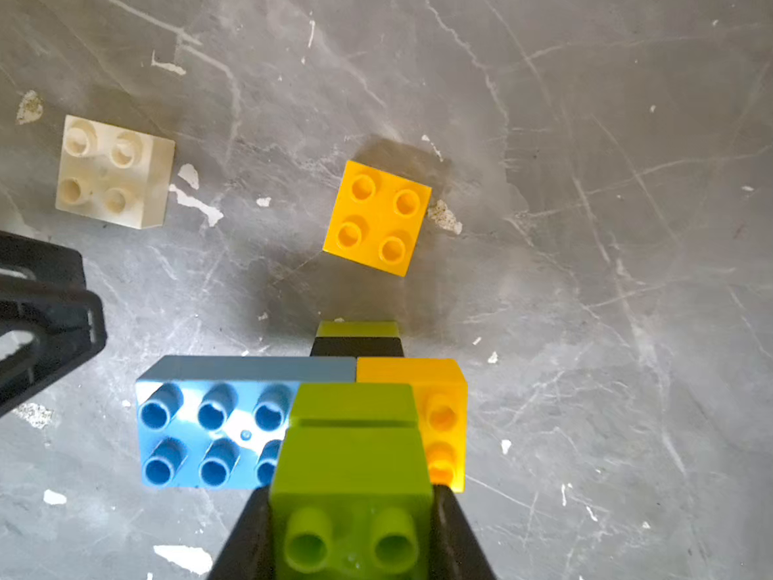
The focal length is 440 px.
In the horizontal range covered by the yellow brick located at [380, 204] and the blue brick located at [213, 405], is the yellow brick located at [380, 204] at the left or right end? right
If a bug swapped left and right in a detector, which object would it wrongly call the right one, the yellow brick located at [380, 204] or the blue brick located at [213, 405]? the blue brick
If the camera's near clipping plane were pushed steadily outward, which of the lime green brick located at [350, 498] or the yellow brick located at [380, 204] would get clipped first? the lime green brick
